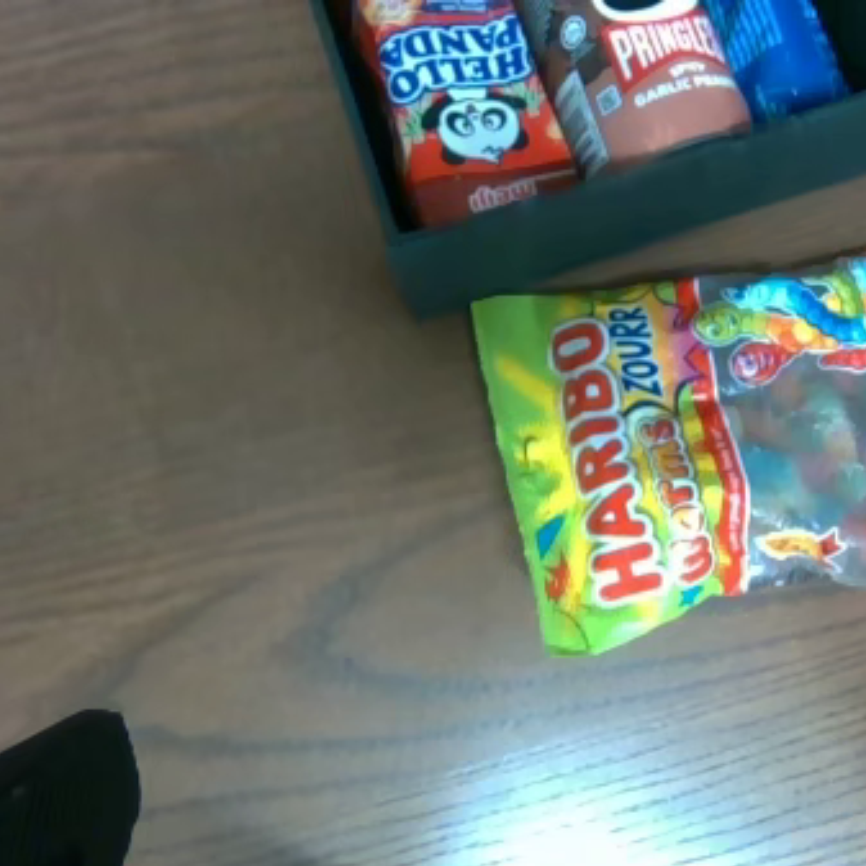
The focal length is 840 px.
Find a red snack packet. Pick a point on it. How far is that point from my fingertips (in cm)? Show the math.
Where the fingertips would meet: pixel (503, 759), depth ≈ 9.5 cm
Red snack packet: pixel (484, 152), depth ≈ 29.7 cm
Ahead = object depth − fingertip depth = 29.7 − 9.5 = 20.2 cm
Right of the fingertips ≈ -0.9 cm
Down from the fingertips ≈ -14.5 cm
Straight-line distance = √(ahead² + right² + down²) = √(20.2² + (-0.9)² + (-14.5)²) = 24.9 cm
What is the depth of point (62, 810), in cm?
8.1
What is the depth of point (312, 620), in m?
0.33
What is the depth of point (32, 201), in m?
0.35
